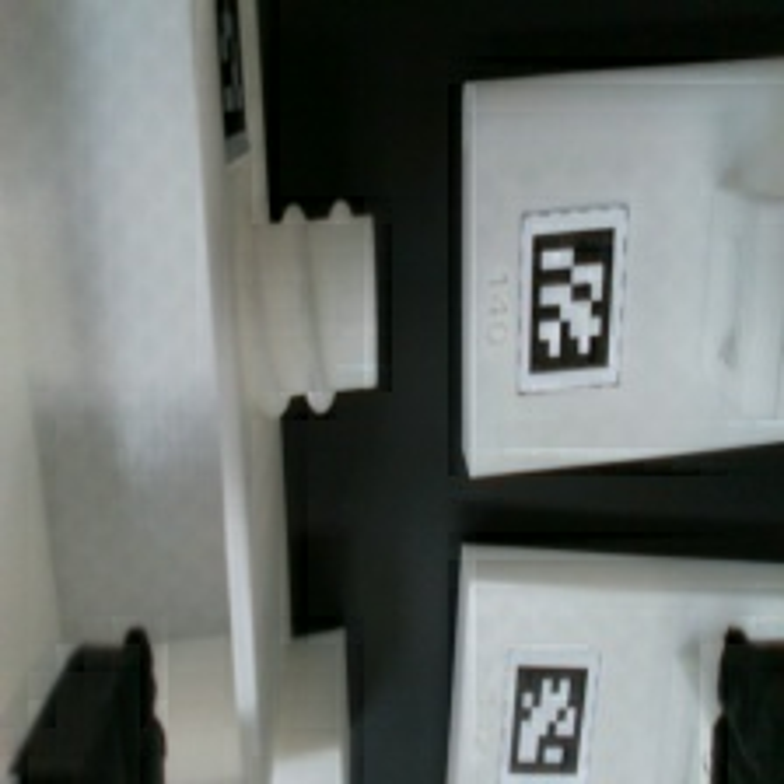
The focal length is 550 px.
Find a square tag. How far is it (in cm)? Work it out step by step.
Location: (572, 278)
Endpoints: (524, 297), (621, 300)
Size in pixels = sqrt((621 - 524)^2 + (300 - 297)^2) = 97 px
Physical size ≈ 2.4 cm
Distance from the camera = focal length * physical size / size in pixels = 550 * 2.4 / 97 = 13.6 cm
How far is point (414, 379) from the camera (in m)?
0.147
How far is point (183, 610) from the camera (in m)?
0.153
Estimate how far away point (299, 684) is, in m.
0.145
